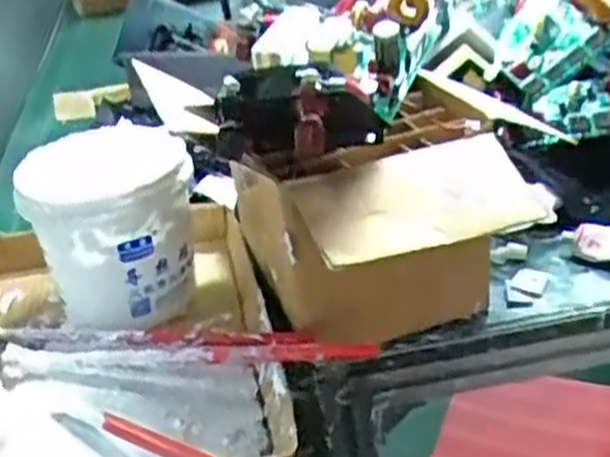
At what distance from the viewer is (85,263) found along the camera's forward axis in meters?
0.569

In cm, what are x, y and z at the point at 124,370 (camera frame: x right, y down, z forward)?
(-12.5, 9.8, 54.3)

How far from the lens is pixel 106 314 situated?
59.8 cm

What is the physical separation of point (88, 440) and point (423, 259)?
0.793ft

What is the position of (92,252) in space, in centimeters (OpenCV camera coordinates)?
(-15.1, 1.7, 56.0)

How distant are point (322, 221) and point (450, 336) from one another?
16.1 centimetres

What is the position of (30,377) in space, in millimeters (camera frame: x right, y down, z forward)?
(-198, 108, 566)

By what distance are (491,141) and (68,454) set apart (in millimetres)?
334

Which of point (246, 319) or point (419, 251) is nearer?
point (419, 251)

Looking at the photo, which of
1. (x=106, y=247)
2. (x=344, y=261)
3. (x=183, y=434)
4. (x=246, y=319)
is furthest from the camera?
(x=246, y=319)

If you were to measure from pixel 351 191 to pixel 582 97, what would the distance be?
39.8 centimetres

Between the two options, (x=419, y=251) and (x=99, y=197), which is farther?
(x=99, y=197)

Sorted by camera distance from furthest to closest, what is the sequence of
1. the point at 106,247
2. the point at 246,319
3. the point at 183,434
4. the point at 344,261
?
the point at 246,319 → the point at 106,247 → the point at 183,434 → the point at 344,261

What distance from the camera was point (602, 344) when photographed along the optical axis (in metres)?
0.581

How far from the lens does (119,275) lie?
572 millimetres

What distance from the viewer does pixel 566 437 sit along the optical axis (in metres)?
1.030

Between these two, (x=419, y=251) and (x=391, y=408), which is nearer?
(x=419, y=251)

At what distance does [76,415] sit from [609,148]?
0.476m

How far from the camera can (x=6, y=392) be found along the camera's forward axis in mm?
552

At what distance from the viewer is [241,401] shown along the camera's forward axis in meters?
0.517

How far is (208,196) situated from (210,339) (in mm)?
226

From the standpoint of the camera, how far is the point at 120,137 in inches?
23.94

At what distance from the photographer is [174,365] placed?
530 mm
